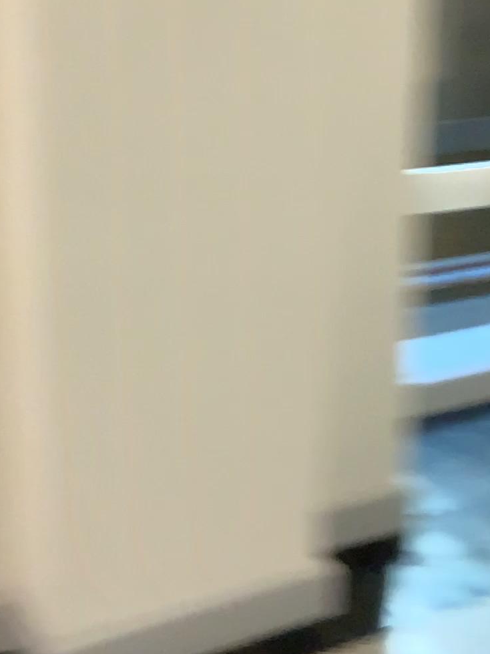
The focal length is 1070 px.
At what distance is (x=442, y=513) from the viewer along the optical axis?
123 inches

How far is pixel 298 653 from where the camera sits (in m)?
2.51

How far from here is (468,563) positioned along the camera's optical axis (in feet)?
9.37

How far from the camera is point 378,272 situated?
288 centimetres

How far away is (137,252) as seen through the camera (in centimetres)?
218

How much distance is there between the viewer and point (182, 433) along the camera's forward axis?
2.36 meters

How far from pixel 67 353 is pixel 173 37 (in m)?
0.67

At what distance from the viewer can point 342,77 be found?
2.61 metres

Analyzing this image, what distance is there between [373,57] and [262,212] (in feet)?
2.12

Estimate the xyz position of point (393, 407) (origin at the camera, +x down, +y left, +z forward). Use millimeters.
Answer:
(234, -432, 3174)

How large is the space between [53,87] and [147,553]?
1042mm

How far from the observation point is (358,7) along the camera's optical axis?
8.52 feet

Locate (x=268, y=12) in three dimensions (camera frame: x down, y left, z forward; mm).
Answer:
(-651, -49, 2171)

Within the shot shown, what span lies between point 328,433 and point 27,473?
916 millimetres

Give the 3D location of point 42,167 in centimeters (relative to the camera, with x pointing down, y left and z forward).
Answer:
(-30, 39, 202)

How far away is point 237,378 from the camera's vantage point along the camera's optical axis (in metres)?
2.39
